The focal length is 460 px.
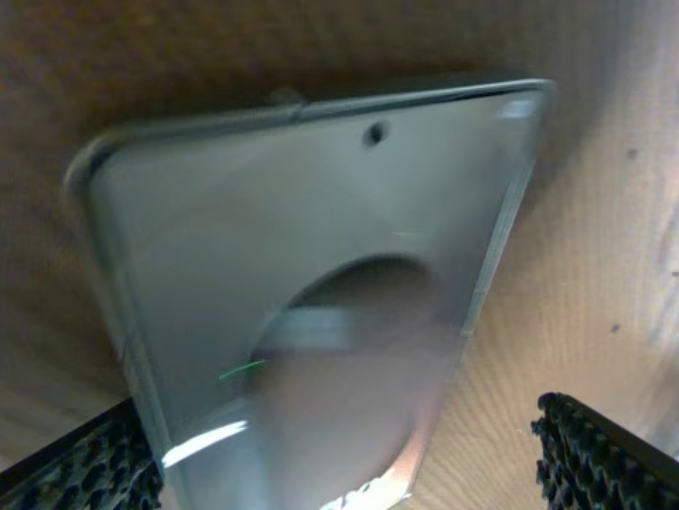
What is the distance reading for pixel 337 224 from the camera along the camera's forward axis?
0.266 feet

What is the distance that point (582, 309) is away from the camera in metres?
0.174

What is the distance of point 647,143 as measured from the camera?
129 millimetres

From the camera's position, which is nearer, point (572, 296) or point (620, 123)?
point (620, 123)

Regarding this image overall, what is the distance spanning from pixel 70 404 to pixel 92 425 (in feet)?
0.049

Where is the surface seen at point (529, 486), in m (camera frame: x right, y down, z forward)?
(0.128, 0.155, 0.300)

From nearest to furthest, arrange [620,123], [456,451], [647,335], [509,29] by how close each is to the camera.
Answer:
[509,29], [620,123], [456,451], [647,335]

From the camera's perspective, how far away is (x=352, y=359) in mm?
107

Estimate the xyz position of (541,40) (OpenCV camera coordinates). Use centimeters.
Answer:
(4.0, -4.3, 8.9)

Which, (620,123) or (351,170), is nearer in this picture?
(351,170)

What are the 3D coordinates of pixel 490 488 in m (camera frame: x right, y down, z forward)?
(0.087, 0.134, 0.259)

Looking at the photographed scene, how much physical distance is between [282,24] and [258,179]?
0.022m

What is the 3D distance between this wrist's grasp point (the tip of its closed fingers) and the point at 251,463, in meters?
0.032

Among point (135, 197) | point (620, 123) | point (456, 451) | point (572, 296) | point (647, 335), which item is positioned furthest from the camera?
point (647, 335)

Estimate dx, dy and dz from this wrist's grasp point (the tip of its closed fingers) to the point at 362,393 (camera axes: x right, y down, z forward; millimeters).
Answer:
(3, 2, 24)

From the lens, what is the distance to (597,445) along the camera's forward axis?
0.074 metres

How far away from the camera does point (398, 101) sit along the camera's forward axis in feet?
0.250

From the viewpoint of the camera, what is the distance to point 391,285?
0.099 m

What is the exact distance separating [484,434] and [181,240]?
180mm

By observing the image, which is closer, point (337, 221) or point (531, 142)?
point (337, 221)

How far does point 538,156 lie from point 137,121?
0.089 m

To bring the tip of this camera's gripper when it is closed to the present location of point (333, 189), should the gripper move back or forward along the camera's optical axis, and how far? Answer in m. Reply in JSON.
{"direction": "back", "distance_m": 0.018}

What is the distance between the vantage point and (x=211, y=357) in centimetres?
8.4

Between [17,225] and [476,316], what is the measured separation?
4.39 inches

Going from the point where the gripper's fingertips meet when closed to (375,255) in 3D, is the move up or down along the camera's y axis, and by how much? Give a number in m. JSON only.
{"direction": "up", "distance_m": 0.034}

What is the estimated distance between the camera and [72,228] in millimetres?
70

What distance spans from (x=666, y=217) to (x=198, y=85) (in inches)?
6.71
